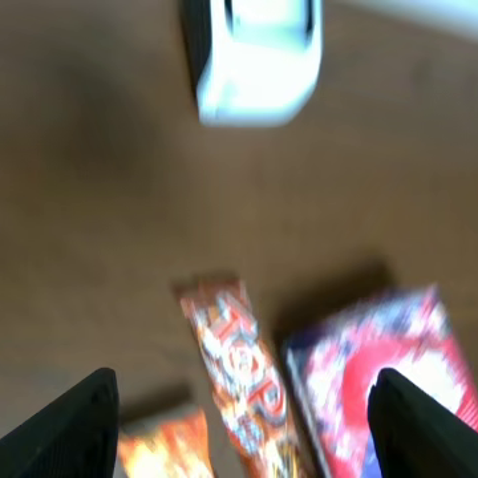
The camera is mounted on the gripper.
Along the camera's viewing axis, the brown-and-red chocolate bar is 28 cm out.
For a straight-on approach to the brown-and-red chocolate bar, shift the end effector 0 cm right and 14 cm down.
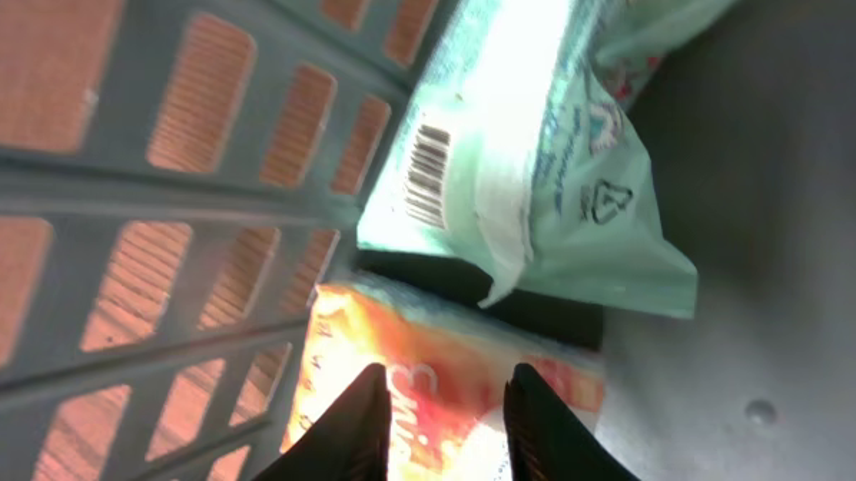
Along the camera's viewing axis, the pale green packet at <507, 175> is 9 cm out.
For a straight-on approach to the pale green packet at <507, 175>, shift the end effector 1 cm right and 4 cm up.
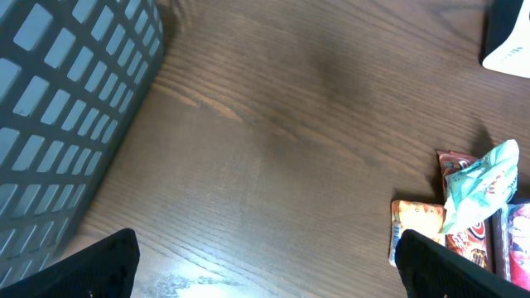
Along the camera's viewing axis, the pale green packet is 29 cm out.
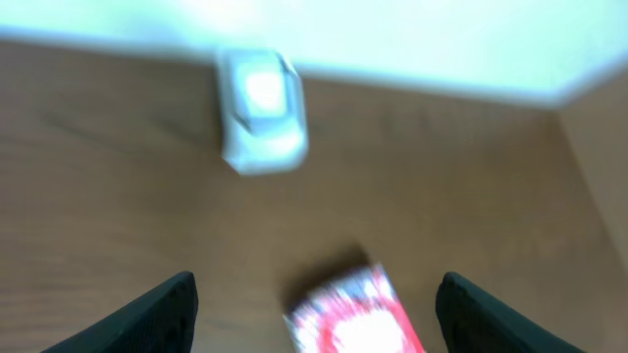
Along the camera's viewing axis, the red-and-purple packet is 33 cm out.
